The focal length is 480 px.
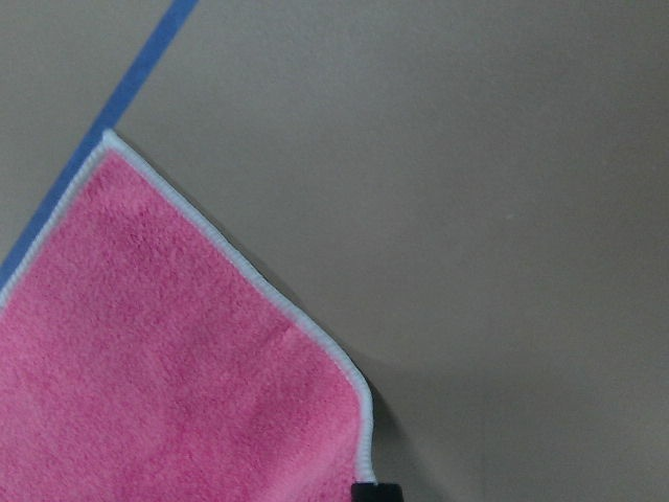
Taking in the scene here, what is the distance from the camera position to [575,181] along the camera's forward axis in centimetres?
18.6

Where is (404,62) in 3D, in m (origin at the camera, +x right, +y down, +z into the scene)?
(0.028, -0.076, 0.196)

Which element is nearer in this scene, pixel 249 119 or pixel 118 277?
pixel 249 119

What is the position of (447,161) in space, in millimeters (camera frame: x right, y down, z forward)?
(46, -36, 197)

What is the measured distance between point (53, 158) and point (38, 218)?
0.032 m

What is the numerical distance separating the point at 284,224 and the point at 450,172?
2.95 inches

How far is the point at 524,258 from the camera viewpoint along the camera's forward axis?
0.194 metres

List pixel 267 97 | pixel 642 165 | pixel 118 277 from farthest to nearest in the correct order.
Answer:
pixel 118 277
pixel 267 97
pixel 642 165

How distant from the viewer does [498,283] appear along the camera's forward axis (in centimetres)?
19.7

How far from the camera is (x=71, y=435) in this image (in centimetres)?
25.7

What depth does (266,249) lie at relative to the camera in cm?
22.0

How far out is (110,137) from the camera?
0.762ft

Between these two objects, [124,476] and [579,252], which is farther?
[124,476]

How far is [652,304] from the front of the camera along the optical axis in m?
0.184

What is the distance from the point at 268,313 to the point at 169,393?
6.8 cm

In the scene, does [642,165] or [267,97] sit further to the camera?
[267,97]

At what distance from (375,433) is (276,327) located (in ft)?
0.214

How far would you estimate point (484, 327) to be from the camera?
0.658ft

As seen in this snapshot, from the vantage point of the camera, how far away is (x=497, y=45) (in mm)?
187

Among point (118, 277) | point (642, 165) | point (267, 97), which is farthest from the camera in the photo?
point (118, 277)

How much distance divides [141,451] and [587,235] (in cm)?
23.3

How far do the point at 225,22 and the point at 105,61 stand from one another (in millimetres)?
64

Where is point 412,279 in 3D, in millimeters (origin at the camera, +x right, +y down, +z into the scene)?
(33, 13, 206)
